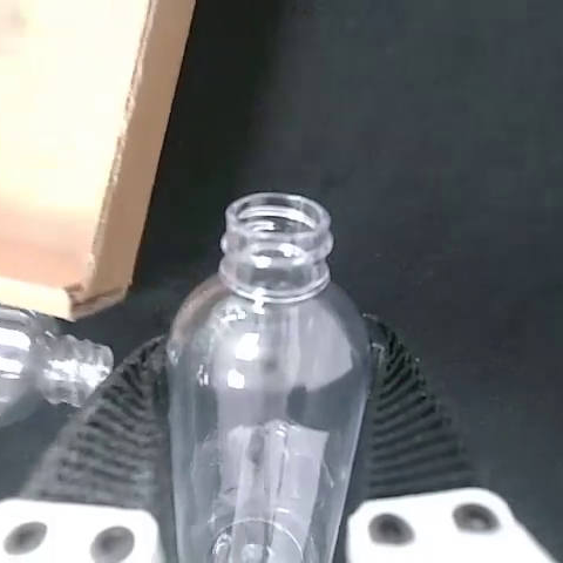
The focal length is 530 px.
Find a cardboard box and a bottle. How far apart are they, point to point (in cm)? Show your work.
Cardboard box: at (49, 94), depth ≈ 17.3 cm
Bottle: at (269, 346), depth ≈ 10.8 cm
Difference in the image plane ≈ 10.4 cm
Depth difference = 17.3 - 10.8 = 6.5 cm
Straight-line distance = √(difference in the image plane² + depth difference²) = √(10.4² + 6.5²) = 12.3 cm
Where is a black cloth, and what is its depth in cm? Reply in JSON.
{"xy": [485, 146], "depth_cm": 18.0}
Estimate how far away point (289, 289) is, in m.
0.110
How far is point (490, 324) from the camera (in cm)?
18.5
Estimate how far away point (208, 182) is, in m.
0.179
